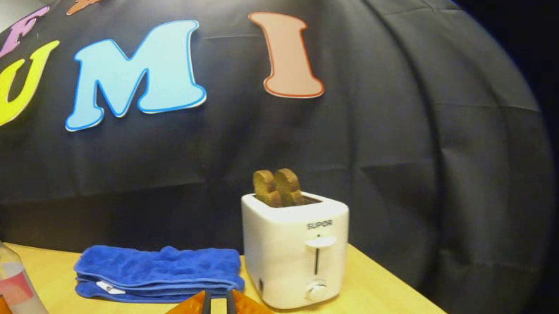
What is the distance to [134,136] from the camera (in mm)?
397

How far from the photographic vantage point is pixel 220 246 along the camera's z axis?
0.445 metres

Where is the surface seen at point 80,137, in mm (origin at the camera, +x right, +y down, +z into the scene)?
(-429, -75, 358)

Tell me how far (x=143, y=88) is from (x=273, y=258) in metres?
0.454

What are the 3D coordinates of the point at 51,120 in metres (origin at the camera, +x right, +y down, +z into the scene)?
(-0.529, -0.142, 0.335)

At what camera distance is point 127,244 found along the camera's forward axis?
380 mm

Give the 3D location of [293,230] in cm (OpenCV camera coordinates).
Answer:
(1.9, 9.5, 25.0)

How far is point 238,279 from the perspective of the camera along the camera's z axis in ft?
0.994

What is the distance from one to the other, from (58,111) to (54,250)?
0.437 m

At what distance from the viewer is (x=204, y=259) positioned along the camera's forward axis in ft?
1.207

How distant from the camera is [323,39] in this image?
578 millimetres

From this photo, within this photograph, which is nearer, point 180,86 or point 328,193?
point 180,86

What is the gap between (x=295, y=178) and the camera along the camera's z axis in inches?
13.89

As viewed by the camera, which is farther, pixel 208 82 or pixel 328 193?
pixel 328 193

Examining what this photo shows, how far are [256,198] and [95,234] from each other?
39.1 centimetres

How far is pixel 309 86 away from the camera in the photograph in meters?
0.543

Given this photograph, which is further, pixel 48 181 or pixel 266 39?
pixel 266 39

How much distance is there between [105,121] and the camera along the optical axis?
378mm

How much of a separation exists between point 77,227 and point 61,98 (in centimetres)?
37.9

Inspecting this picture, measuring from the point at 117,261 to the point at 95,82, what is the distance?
0.472 m

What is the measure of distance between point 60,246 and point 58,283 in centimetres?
19.7
